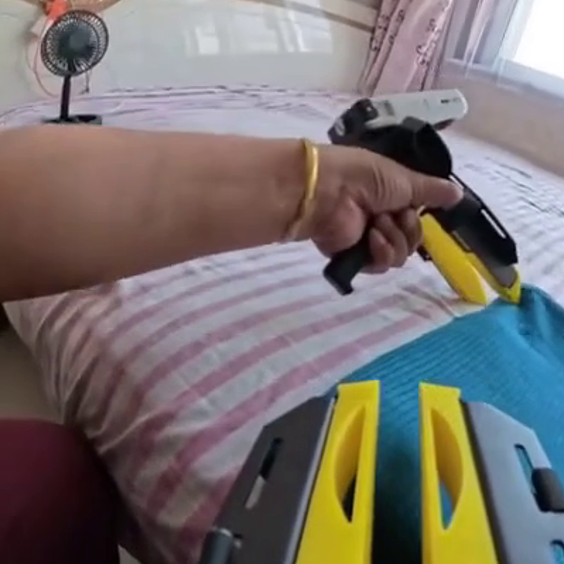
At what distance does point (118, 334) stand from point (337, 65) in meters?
2.219

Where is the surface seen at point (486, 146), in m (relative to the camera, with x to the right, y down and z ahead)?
(0.959, -0.732, 1.797)

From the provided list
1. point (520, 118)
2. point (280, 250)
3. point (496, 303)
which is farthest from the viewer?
point (520, 118)

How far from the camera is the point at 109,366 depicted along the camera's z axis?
338 mm

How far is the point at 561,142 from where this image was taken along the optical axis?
1.705 metres

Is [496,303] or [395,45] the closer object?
[496,303]

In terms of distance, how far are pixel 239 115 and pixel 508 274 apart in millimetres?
1206

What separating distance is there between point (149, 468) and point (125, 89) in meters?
1.633

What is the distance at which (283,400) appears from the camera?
274 mm

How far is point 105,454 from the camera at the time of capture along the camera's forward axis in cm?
30.0

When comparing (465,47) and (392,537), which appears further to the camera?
(465,47)

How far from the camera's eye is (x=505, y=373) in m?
0.258

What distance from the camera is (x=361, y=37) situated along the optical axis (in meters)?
2.135

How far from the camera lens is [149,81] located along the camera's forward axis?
1.577 m

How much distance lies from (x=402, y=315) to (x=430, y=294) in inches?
2.67

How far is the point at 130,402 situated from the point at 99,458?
5.3 cm

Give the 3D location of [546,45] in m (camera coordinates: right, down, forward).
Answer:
(1.336, -1.471, 1.796)

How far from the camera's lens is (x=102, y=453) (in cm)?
30.1

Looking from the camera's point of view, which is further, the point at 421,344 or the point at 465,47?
the point at 465,47

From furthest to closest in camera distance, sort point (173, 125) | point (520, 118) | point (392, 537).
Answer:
point (520, 118)
point (173, 125)
point (392, 537)

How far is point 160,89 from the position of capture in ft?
5.203

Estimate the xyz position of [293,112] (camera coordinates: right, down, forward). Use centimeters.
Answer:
(1.5, -64.9, 151.6)

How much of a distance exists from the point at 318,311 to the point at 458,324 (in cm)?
13.6
